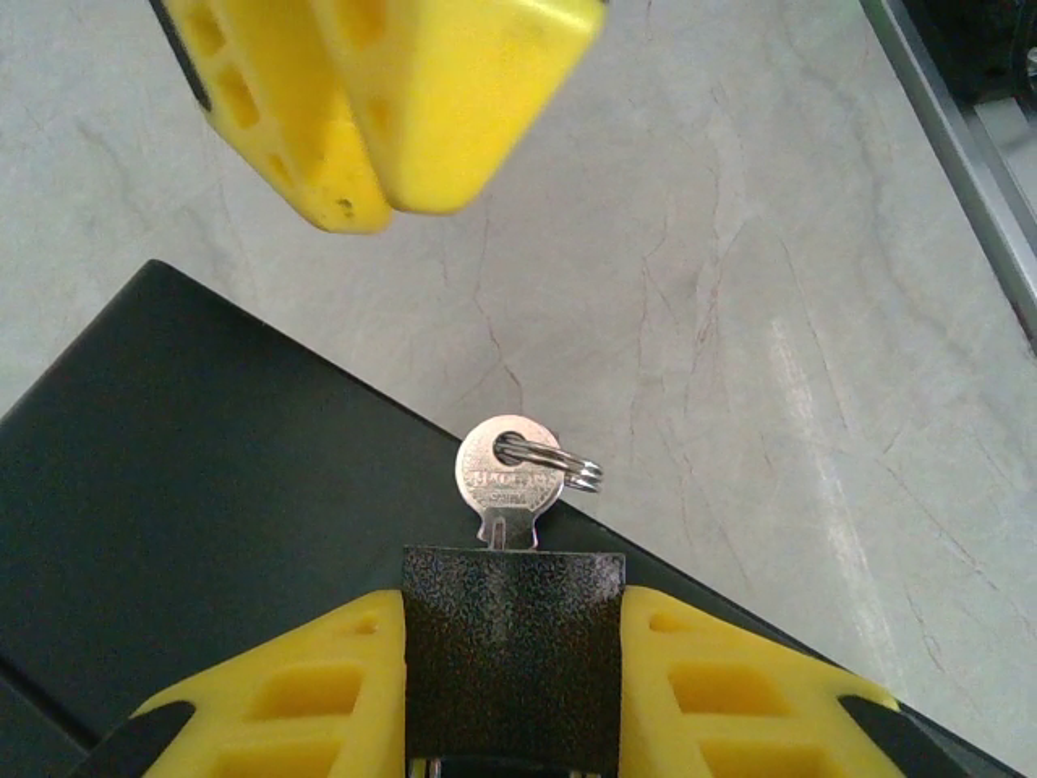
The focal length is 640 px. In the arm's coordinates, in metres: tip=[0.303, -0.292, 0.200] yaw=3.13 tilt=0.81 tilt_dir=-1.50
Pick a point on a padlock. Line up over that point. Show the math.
Padlock: at (512, 636)
Spot straight below the gripper: (514, 631)
Offset right in the picture: about 0.001 m
Offset up in the picture: about 0.000 m
Picture right, in the arm's axes = (cos(yaw), sin(yaw)) = (cos(3.13), sin(3.13)) = (-1.000, 0.012)
Picture up, in the arm's axes = (-sin(yaw), cos(yaw)) = (-0.012, -1.000)
Move = offset right * picture right + offset up * picture up = 0.001 * (-1.000, 0.012) + 0.000 * (-0.012, -1.000) = (-0.001, 0.000) m
Goal = tip + move = (0.303, -0.292) + (-0.001, 0.000) = (0.302, -0.292) m
Length of the move = sqrt((-0.001)^2 + 0.000^2) = 0.001 m
Lined up before the move (within 0.02 m)? 0.001 < 0.02, so yes
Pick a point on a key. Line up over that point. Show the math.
Key: at (504, 472)
Spot straight below the gripper: (514, 631)
Offset right in the picture: about 0.000 m
Offset up in the picture: about 0.023 m
Picture right, in the arm's axes = (cos(yaw), sin(yaw)) = (cos(3.13), sin(3.13)) = (-1.000, 0.012)
Picture up, in the arm's axes = (-sin(yaw), cos(yaw)) = (-0.012, -1.000)
Move = offset right * picture right + offset up * picture up = 0.000 * (-1.000, 0.012) + 0.023 * (-0.012, -1.000) = (0.000, -0.023) m
Goal = tip + move = (0.303, -0.292) + (0.000, -0.023) = (0.303, -0.315) m
Length of the move = sqrt(0.000^2 + (-0.023)^2) = 0.023 m
Lined up before the move (within 0.02 m)? 0.023 >= 0.02, so no
